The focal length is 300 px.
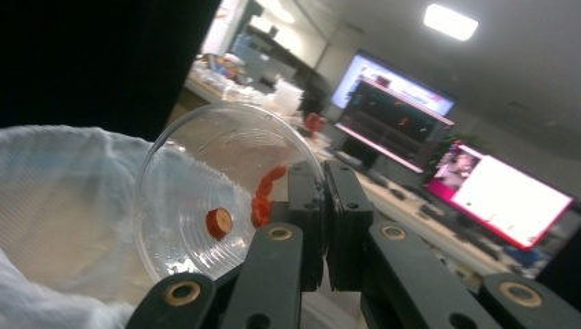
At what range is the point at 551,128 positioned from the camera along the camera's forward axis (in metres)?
3.437

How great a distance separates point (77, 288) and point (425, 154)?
1.737 metres

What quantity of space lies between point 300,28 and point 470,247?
358.0cm

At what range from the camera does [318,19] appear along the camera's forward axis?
406.9cm

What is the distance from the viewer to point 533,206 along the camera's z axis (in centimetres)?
149.4

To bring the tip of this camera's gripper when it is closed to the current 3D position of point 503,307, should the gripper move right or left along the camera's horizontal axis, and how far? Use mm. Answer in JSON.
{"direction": "right", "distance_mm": 28}

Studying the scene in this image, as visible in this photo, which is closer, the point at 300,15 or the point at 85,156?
the point at 85,156

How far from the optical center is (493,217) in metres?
1.574

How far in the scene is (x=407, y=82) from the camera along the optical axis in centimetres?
377.9

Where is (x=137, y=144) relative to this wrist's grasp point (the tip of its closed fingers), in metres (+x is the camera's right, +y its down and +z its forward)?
(-0.178, -0.028, 0.217)

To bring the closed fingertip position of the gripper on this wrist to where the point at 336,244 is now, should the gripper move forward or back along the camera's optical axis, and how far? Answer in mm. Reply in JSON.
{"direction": "back", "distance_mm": 35}

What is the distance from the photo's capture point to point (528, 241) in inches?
59.58

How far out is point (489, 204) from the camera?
5.179 feet

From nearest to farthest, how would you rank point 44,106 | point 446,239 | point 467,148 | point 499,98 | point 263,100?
point 44,106 → point 446,239 → point 467,148 → point 263,100 → point 499,98

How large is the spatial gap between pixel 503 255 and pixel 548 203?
13.29 inches

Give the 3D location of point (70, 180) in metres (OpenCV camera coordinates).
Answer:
(-0.221, 0.016, 0.297)

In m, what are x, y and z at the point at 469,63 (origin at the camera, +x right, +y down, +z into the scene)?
(2.178, -1.221, 3.592)

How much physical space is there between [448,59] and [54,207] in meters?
4.215

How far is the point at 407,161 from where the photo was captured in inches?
69.36

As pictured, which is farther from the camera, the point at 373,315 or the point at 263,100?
the point at 263,100

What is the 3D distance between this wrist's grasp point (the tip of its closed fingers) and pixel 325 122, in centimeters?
180.7

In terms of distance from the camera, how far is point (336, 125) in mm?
1891

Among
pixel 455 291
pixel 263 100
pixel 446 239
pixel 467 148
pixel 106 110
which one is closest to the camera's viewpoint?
pixel 455 291

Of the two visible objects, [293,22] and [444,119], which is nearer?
[444,119]

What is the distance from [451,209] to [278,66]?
8.413 ft

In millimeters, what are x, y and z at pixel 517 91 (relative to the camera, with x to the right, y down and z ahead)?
(2686, -864, 3491)

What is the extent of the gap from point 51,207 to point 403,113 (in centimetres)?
173.1
